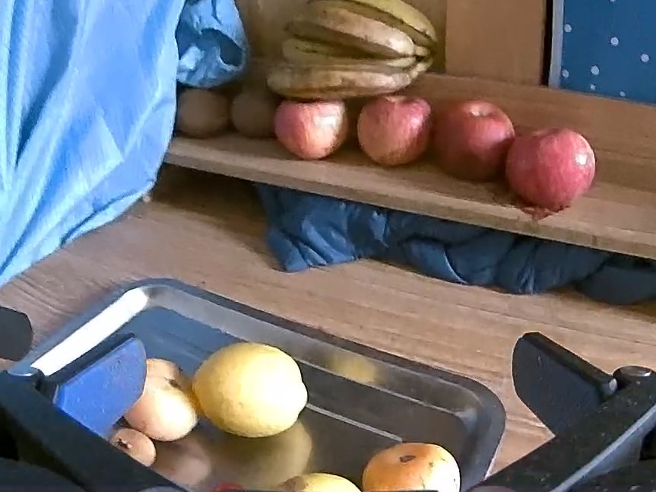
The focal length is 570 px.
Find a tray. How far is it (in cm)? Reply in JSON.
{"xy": [370, 399], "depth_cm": 34.5}
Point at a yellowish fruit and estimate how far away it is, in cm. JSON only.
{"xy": [248, 388], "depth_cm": 29.7}
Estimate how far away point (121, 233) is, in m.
0.55
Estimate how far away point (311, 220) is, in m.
0.49
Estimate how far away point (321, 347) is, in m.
0.38
